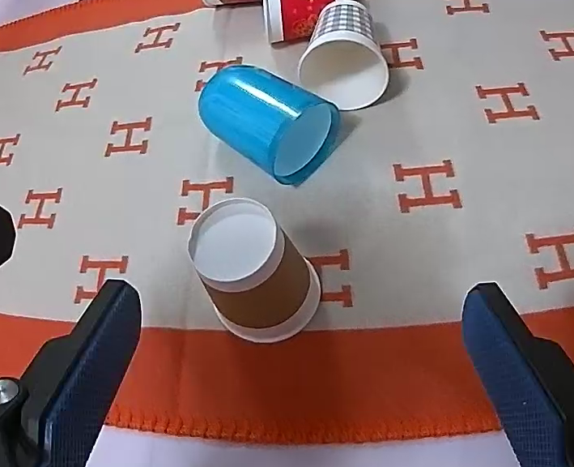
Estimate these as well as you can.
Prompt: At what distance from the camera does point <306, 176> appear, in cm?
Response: 40.0

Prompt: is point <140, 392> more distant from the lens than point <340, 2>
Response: No.

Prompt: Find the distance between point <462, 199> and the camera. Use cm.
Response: 36.2

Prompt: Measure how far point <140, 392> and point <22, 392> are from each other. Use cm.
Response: 27.3

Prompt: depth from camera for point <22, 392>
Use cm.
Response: 8.6

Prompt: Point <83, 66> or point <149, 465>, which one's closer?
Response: point <149, 465>

